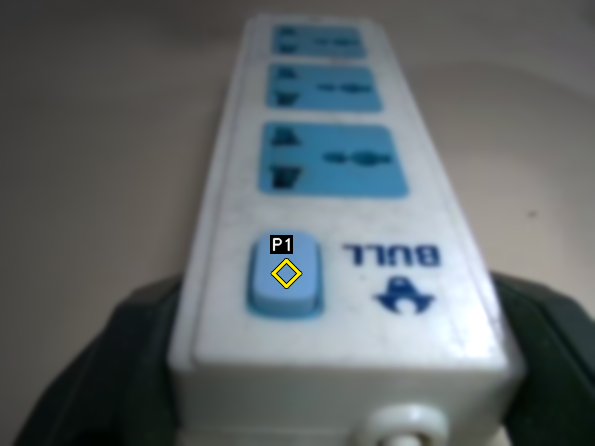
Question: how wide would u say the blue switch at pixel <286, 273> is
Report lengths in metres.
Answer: 0.012 metres.

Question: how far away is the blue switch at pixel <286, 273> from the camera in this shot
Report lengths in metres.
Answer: 0.083 metres.

